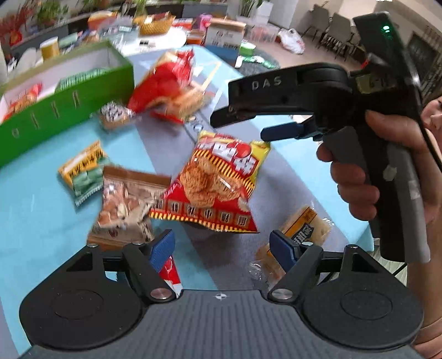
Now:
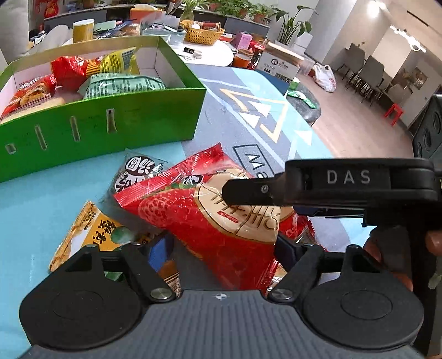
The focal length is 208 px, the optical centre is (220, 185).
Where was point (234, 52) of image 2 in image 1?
[187, 34]
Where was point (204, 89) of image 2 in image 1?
[132, 66]
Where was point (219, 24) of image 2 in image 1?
[168, 13]
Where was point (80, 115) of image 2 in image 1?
[57, 100]
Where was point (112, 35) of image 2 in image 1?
[75, 47]
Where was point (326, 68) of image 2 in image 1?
[291, 31]
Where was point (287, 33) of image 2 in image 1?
[246, 6]
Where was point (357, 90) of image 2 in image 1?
[329, 49]
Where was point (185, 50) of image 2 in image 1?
[141, 43]
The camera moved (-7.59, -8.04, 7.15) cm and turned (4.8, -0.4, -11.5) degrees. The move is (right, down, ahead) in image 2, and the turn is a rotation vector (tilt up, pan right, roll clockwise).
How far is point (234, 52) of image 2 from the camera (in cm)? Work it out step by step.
Match in image 1: (187, 34)
Lens distortion: too large to triangulate
Estimated depth: about 87.2 cm
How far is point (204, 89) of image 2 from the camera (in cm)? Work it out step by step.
Match in image 1: (132, 66)
Lens distortion: too large to triangulate
Estimated depth: about 18.4 cm
